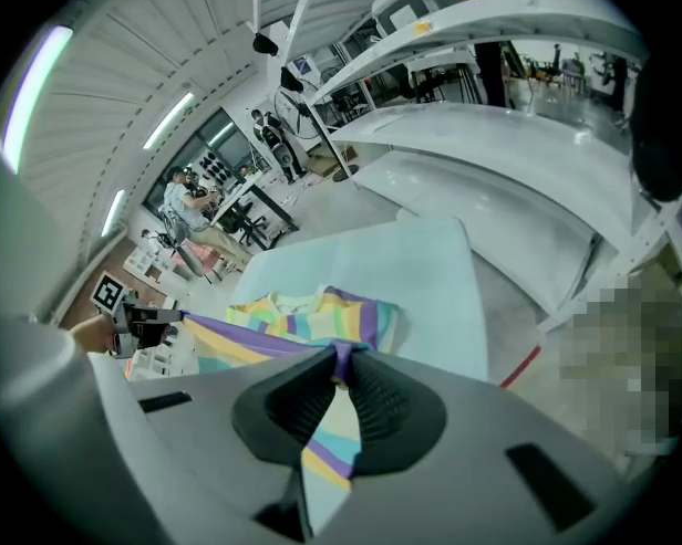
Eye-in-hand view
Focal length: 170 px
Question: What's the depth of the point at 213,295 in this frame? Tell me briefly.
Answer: Around 2.35m.

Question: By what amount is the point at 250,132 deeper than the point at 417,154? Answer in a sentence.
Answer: Depth difference is 1.64m.

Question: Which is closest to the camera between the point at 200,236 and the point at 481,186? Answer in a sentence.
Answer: The point at 481,186 is closer.

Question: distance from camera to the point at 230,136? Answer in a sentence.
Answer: The camera is 2.97m from the point at 230,136.

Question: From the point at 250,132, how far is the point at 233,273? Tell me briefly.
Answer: Just about 3.38m.

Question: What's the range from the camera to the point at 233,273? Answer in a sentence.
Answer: I'd estimate 2.31m.

